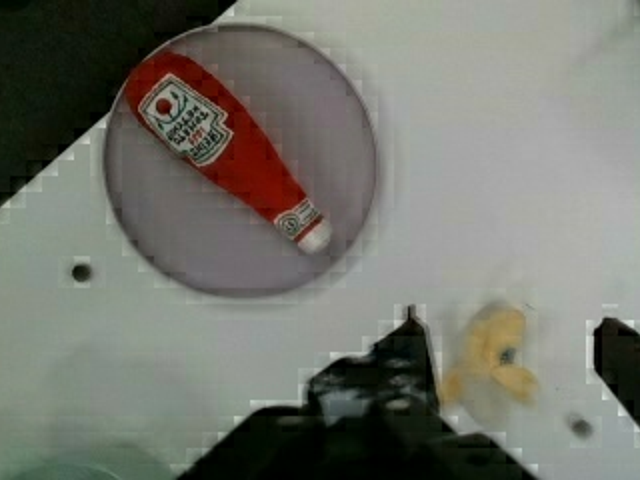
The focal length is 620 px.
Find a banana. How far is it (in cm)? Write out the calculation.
Position in the image: (493, 355)
Edges: (475, 418), (522, 310)
Size in pixels = √((522 - 475)² + (418 - 310)²) = 118 px
True size ≈ 11.0 cm
Depth = focal length × true size / size in pixels = 620 × 11.0 / 118 = 57.8 cm
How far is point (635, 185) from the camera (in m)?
0.585
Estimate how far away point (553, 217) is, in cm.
58.3
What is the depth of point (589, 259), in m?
0.585
